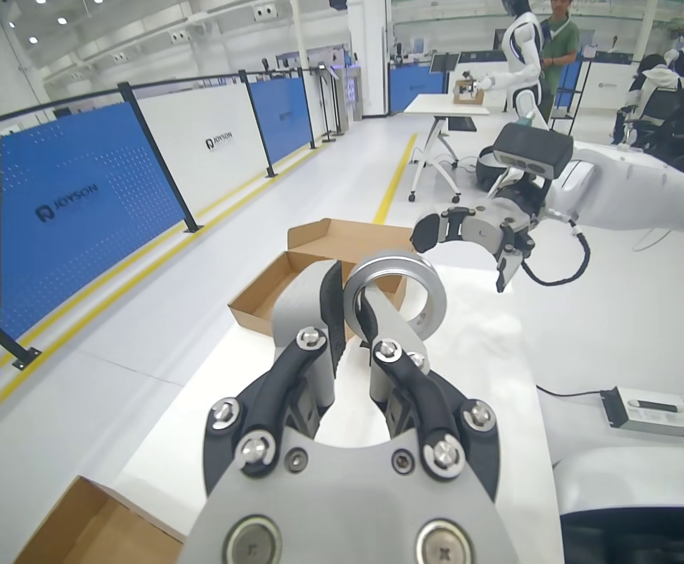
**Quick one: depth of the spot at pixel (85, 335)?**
Approximately 60.8 in.

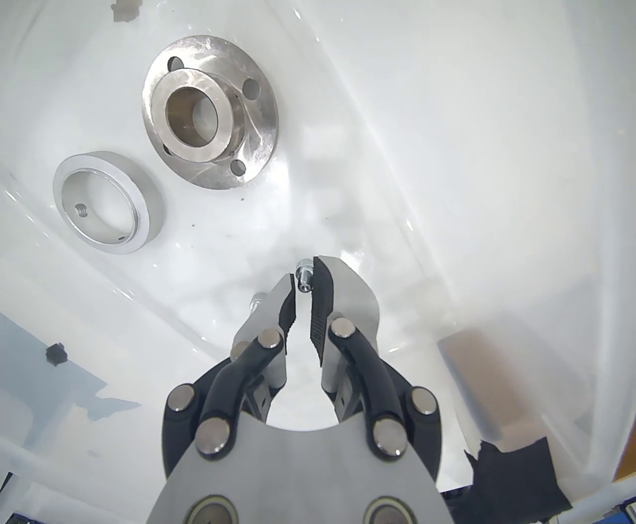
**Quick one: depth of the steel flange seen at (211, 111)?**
Approximately 4.5 in.

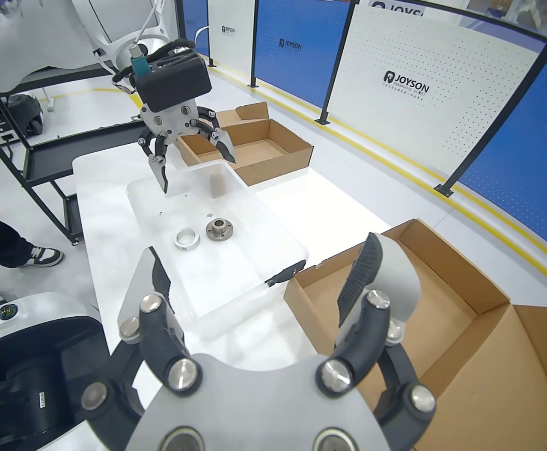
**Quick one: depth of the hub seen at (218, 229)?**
Approximately 16.3 in.

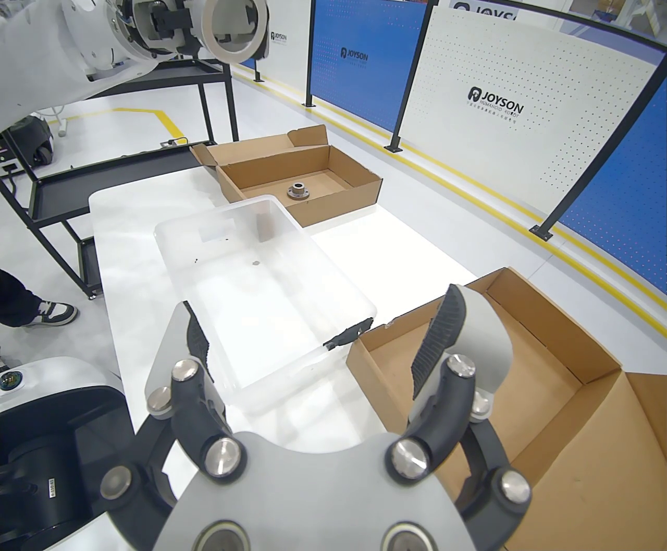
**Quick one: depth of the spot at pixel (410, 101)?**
Approximately 78.7 in.

